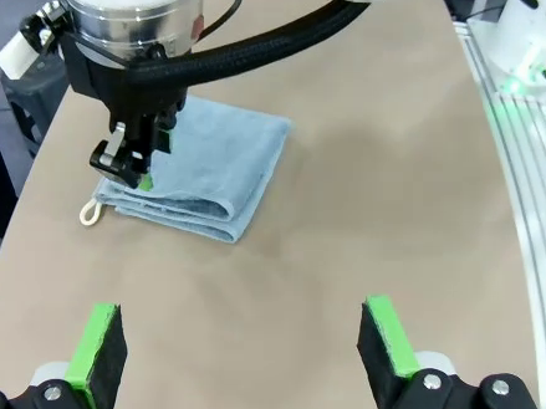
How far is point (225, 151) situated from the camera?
526 mm

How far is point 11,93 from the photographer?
130.4 cm

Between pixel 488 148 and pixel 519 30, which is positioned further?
pixel 519 30

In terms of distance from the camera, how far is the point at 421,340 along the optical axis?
1.352 feet

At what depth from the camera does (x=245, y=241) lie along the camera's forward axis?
18.53 inches

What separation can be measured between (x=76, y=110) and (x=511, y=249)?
584 millimetres

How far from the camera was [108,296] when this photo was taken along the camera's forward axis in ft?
1.419

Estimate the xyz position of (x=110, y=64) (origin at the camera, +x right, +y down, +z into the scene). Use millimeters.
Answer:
(-102, -89, 263)

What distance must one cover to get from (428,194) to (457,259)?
8.5 cm

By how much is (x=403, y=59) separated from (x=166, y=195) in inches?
15.76

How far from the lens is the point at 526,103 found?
30.74 inches

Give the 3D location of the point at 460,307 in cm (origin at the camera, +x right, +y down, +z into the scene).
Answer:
(19.3, 10.6, 42.9)

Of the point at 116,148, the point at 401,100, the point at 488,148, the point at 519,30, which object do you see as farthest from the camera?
the point at 519,30

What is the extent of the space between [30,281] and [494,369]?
1.617ft

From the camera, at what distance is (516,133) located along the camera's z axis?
0.739 m

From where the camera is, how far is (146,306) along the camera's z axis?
43.0cm

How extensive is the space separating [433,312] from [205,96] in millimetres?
392

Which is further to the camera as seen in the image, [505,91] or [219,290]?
[505,91]

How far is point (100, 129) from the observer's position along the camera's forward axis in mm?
556

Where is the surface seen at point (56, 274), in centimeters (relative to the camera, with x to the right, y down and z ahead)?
(-23.2, 7.7, 44.6)

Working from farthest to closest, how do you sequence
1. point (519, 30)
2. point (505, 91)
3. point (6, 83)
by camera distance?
1. point (6, 83)
2. point (505, 91)
3. point (519, 30)

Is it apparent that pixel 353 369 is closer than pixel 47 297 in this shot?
Yes

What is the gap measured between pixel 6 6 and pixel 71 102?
2.451 meters
